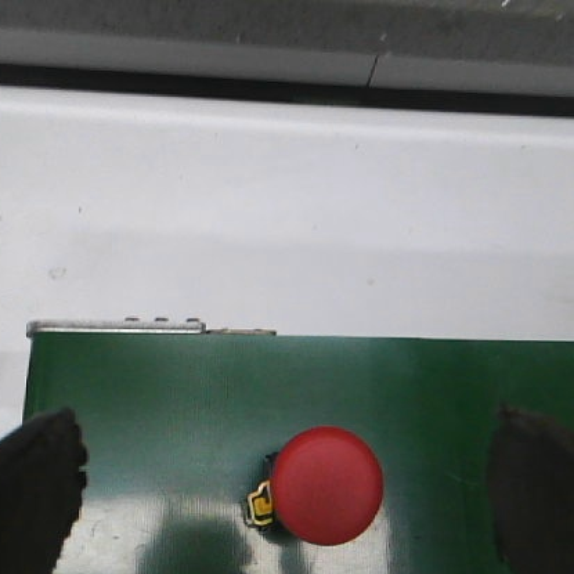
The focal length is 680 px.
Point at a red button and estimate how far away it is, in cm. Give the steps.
Location: (327, 483)
Opposite edges: (327, 426), (327, 544)
Size in pixels = 544 - 426 = 118 px
Real size: about 3.7 cm
Depth = focal length * real size / size in pixels = 680 * 3.7 / 118 = 21.3 cm
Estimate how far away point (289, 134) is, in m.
0.423
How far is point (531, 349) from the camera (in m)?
0.320
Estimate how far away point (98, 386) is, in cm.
29.6
